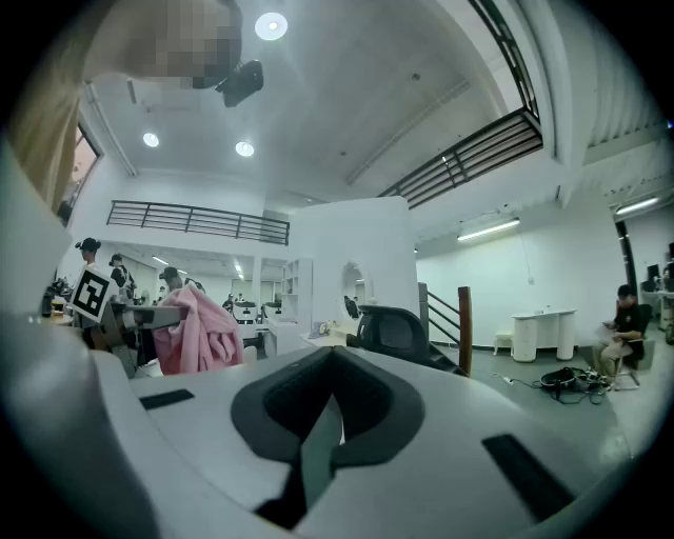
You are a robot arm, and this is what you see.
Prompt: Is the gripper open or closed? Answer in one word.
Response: Closed

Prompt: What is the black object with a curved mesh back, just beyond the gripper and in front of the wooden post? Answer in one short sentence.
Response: It is an office chair.

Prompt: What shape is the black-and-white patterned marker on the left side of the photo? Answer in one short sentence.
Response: The marker is square.

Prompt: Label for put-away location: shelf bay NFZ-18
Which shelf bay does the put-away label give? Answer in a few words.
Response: Shelf bay NFZ-18

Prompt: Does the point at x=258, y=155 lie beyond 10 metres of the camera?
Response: no

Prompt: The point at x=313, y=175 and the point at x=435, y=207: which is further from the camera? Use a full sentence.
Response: Seen from the camera, of the point at x=313, y=175 and the point at x=435, y=207 the further one is the point at x=313, y=175.

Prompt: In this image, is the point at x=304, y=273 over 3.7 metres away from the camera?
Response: no

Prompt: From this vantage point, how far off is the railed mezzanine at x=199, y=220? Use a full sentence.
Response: The camera is separated from the railed mezzanine at x=199, y=220 by 4.13 metres.

